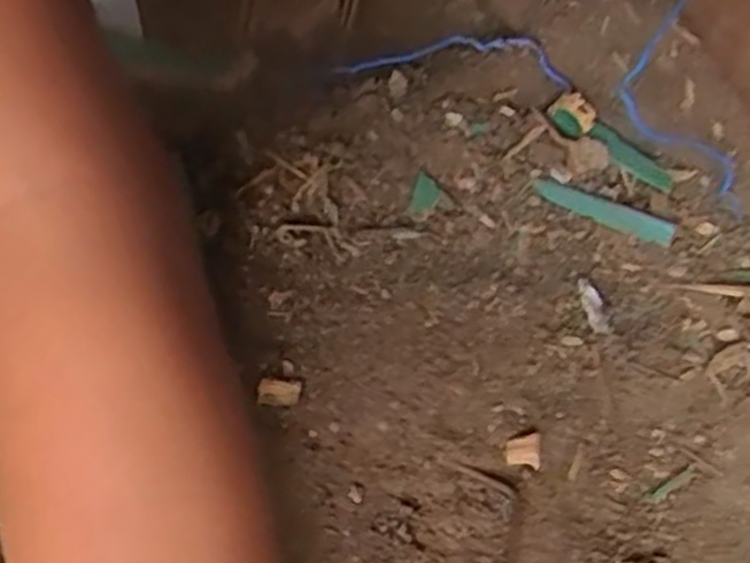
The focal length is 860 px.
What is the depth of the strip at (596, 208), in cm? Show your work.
Edge pixels: (532, 185), (674, 237)
Physical size ≈ 8.0 cm
Size in the image = sqrt((674 - 532)^2 + (237 - 185)^2) = 151 px
Distance from the camera = focal length * physical size / size in the image = 860 * 8.0 / 151 = 45.6 cm
